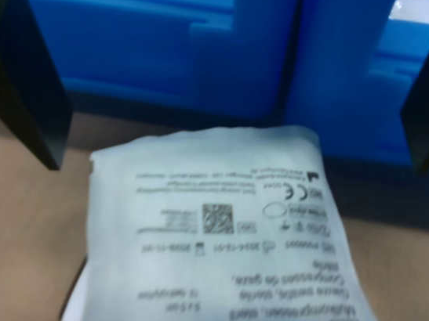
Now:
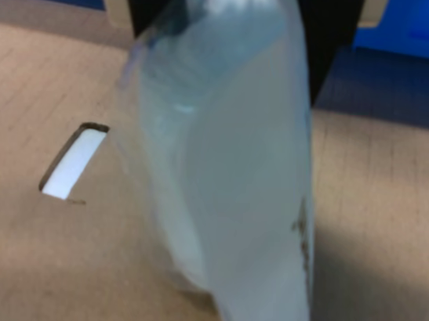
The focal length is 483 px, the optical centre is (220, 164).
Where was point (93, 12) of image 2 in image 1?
[93, 120]
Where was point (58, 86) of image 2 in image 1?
[67, 205]
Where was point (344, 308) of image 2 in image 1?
out of view
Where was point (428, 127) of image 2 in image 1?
[397, 223]
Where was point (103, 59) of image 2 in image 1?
hidden
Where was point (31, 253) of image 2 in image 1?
out of view
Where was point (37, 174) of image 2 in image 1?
[55, 303]
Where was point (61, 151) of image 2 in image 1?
[75, 276]
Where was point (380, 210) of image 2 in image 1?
hidden
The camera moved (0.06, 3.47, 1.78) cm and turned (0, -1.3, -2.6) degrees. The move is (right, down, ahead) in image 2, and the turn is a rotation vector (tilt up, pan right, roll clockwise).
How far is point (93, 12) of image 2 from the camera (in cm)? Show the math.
In image 1: (93, 120)
Lens distortion: small
Without the rotation = (93, 120) rotated by (0, 1.3, 2.6) degrees = (107, 115)
Shift in y = 115 - 12 = 103 px
Pixels from centre = 115 - 164 = -49 px
Depth = (focal length * move down - pixels from centre * move ahead) / shift = (483 * 3.47 - (-49) * 1.78) / 103 = (1676.01 - (-87.22)) / 103 = 1763.23 / 103 = 17.1 cm
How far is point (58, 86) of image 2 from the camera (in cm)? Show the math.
In image 1: (67, 205)
Lens distortion: small
Without the rotation = (67, 205) rotated by (0, 1.3, 2.6) degrees = (77, 198)
Shift in y = 198 - 86 = 112 px
Pixels from centre = 198 - 164 = 34 px
Depth = (focal length * move down - pixels from centre * move ahead) / shift = (483 * 3.47 - 34 * 1.78) / 112 = (1676.01 - 60.52) / 112 = 1615.49 / 112 = 14.4 cm
